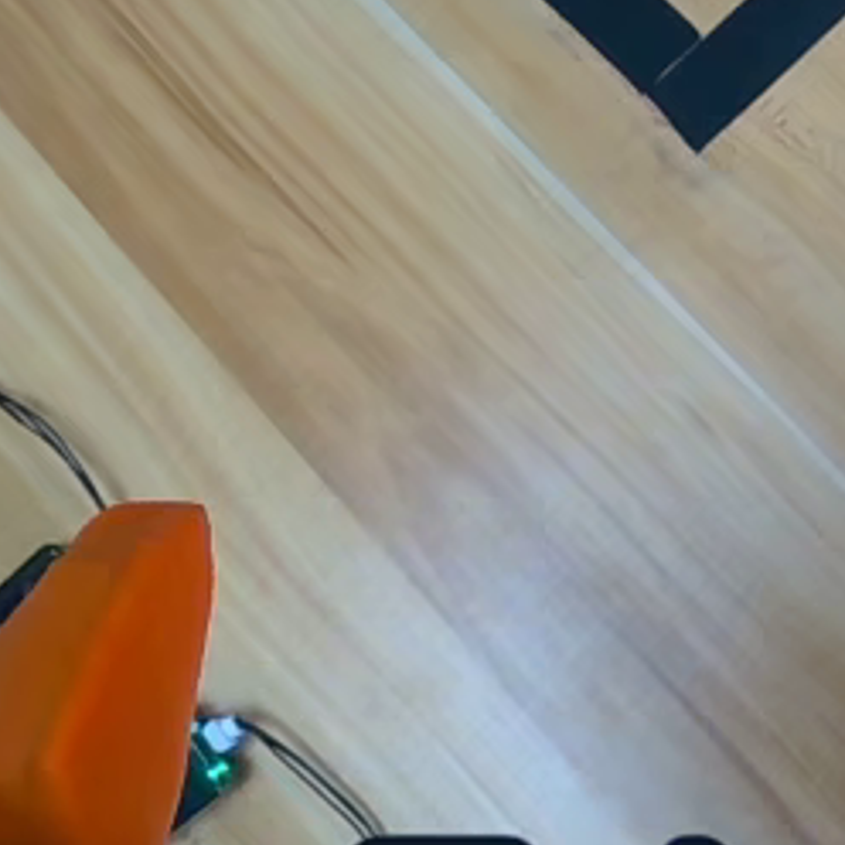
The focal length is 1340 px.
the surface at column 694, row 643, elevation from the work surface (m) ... 0.000
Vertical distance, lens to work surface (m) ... 0.311
